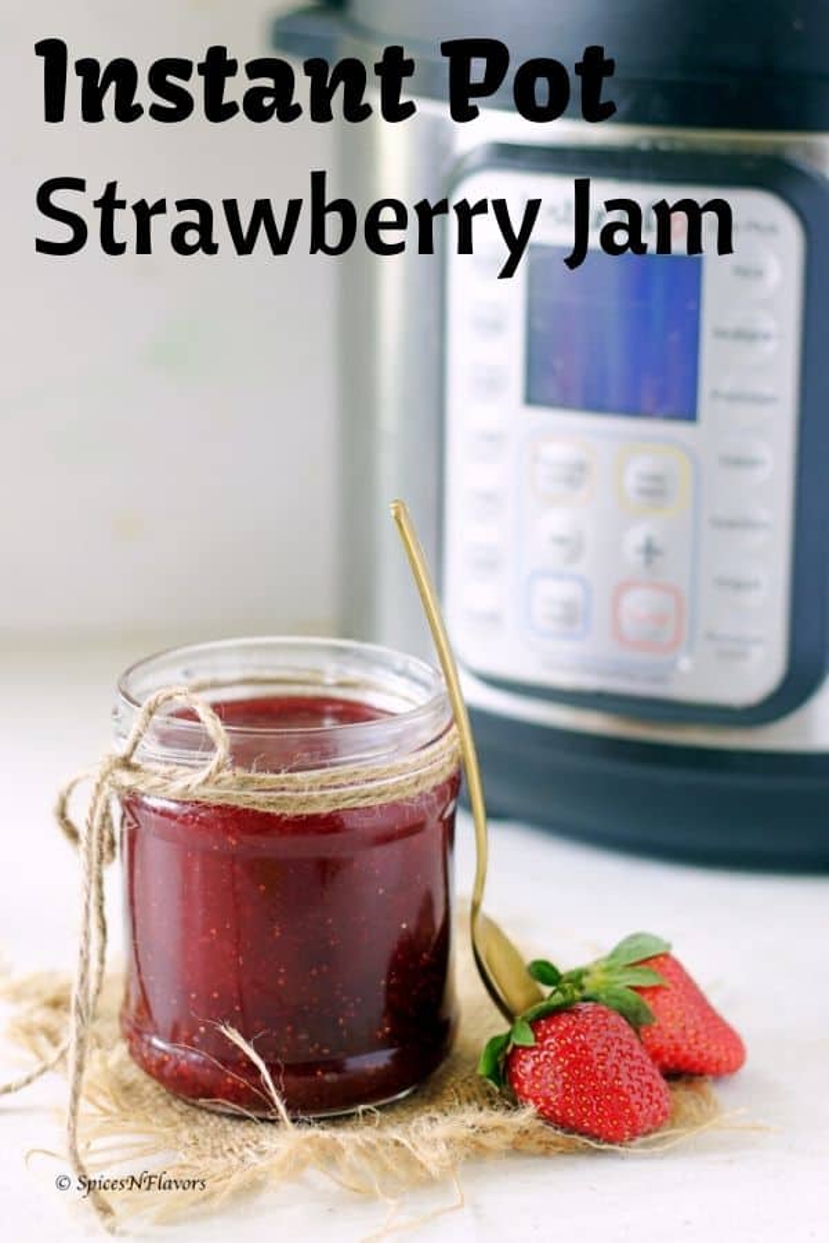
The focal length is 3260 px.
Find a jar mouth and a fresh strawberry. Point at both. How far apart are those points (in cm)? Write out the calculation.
Jar mouth: pixel (288, 677), depth: about 79.0 cm
Fresh strawberry: pixel (654, 1004), depth: about 75.0 cm
Gap in the image plane: about 11.4 cm
Depth gap = 79.0 - 75.0 = 4.0 cm
Total distance = sqrt(gap in the image plane^2 + depth gap^2) = sqrt(11.4^2 + 4.0^2) = 12.1 cm
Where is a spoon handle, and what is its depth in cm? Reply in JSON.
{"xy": [453, 691], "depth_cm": 74.6}
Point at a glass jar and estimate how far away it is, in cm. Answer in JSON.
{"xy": [289, 883], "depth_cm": 71.6}
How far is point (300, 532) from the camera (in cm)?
110.2
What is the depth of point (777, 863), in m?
0.88
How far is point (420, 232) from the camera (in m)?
0.87
